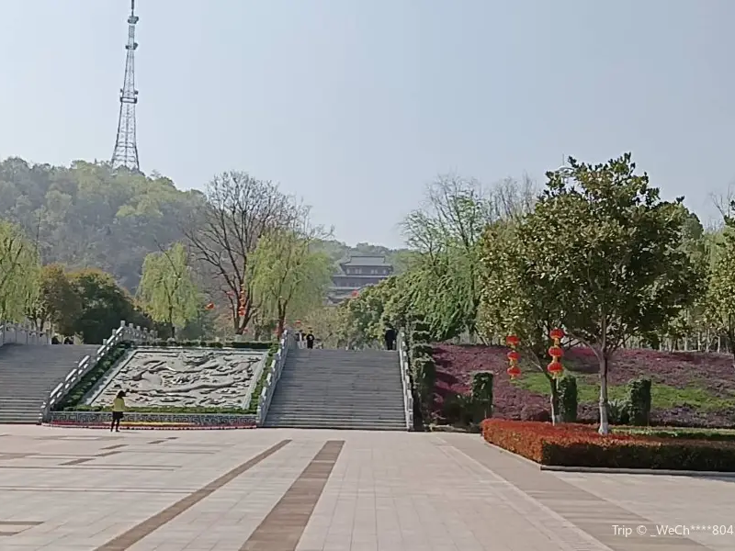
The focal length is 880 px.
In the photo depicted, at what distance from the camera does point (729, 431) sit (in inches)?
853

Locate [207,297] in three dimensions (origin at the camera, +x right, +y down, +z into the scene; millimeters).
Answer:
(-11487, 1613, 63074)

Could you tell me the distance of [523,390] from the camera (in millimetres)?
32105

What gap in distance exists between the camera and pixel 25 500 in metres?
10.4

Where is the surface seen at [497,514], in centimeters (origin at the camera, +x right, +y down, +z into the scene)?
(149, 274, 1010)

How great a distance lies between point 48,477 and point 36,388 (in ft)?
64.3

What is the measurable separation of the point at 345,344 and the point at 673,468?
160 feet

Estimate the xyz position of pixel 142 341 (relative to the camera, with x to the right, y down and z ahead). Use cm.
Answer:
(-960, 281, 3762)

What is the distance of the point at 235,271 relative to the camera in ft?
166

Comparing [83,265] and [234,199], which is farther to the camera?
[83,265]

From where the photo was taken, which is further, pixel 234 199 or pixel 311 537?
pixel 234 199

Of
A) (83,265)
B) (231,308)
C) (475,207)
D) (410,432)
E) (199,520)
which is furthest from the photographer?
(83,265)

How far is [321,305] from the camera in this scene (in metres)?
50.6

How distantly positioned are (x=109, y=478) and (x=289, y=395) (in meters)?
18.4

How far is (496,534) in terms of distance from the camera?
8.74 m

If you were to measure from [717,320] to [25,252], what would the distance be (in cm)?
3420

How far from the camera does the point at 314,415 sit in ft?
96.4

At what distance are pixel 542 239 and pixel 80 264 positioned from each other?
6544cm

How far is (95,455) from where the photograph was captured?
664 inches

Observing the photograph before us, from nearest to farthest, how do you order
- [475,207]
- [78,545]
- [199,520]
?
[78,545]
[199,520]
[475,207]

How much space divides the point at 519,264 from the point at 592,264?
1.64 meters

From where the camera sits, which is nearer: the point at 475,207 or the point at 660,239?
the point at 660,239

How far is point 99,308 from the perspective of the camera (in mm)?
50264
